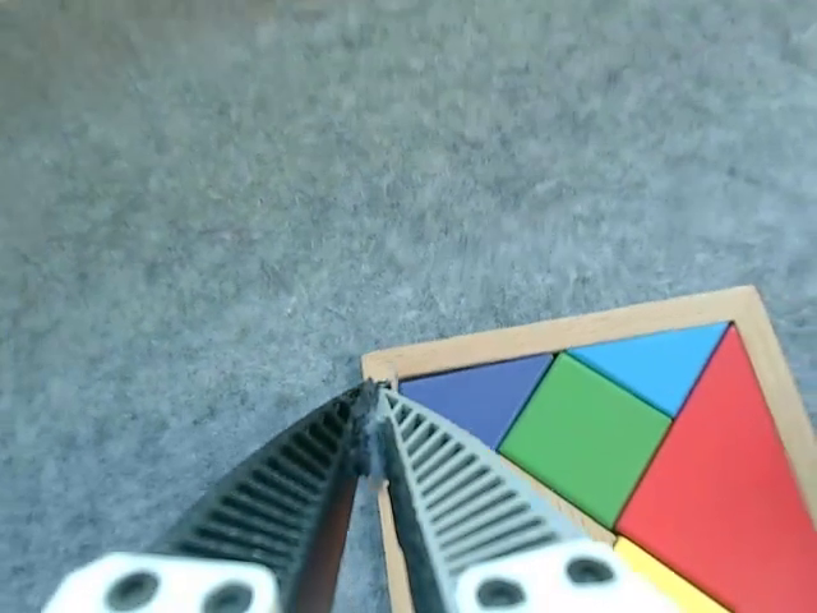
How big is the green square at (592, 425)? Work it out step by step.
Actual size ≈ 3.5 cm
Opposite edges: (553, 489), (618, 385)
Size in the image = √((618 - 553)² + (489 - 385)²) = 123 px
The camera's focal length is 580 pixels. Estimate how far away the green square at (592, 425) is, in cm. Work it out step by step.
Depth = focal length · actual size / size in the image = 580 · 3.5 / 123 = 16.5 cm
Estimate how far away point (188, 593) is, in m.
0.070
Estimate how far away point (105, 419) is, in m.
0.192
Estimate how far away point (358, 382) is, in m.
0.188
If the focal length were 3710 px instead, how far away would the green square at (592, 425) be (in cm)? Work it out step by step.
Depth = focal length · actual size / size in the image = 3710 · 3.5 / 123 = 105.6 cm
